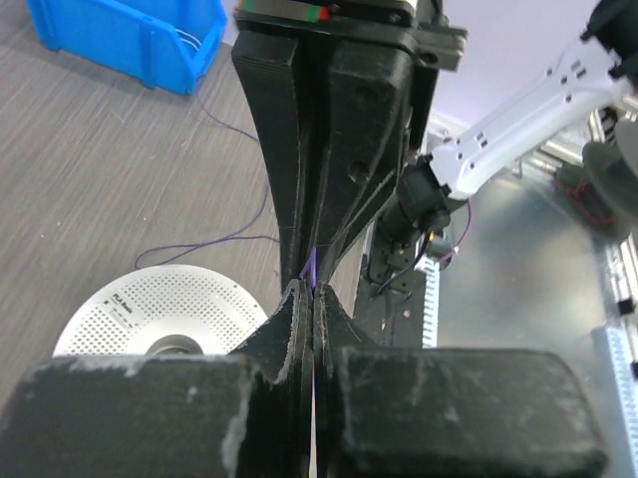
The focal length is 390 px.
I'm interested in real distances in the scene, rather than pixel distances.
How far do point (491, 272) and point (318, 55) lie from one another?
1.955 feet

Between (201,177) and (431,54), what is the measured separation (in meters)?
0.457

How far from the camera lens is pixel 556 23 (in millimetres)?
601

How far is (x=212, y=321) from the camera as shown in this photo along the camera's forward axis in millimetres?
390

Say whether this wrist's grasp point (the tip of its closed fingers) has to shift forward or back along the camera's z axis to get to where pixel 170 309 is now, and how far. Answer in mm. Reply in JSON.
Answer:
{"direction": "forward", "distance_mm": 232}

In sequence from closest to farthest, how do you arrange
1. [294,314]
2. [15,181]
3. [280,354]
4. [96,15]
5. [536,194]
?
1. [280,354]
2. [294,314]
3. [15,181]
4. [96,15]
5. [536,194]

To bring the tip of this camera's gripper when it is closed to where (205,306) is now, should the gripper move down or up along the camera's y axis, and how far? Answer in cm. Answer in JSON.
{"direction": "down", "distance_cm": 4.8}

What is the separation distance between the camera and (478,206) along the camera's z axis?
2.308 feet

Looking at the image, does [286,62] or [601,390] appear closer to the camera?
[286,62]

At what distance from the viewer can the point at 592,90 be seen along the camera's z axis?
35.5 cm

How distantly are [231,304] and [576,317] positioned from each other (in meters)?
0.593

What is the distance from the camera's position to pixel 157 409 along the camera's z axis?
3.1 cm

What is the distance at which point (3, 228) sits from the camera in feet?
1.384

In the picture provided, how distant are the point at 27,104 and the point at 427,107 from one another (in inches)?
21.59

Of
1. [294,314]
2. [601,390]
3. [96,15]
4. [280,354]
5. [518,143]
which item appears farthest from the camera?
[601,390]

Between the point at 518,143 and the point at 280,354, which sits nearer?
the point at 280,354

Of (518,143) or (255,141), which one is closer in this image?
(518,143)

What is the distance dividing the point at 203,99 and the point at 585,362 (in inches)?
28.95

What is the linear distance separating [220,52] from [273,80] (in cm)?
61.3

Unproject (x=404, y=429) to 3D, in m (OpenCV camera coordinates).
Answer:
(0.007, 0.015, 0.030)

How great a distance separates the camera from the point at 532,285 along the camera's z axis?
2.169ft

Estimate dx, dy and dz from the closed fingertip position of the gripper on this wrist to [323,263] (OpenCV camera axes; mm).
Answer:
(5, -8, 26)

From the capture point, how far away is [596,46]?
352mm

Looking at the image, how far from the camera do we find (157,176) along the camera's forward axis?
1.686 feet

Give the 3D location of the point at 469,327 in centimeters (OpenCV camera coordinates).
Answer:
(22.0, 12.7, 57.7)

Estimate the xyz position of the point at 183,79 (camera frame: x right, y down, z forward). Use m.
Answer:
(-0.194, -0.232, 0.555)

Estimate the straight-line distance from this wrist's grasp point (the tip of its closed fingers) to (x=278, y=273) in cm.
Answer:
36.7
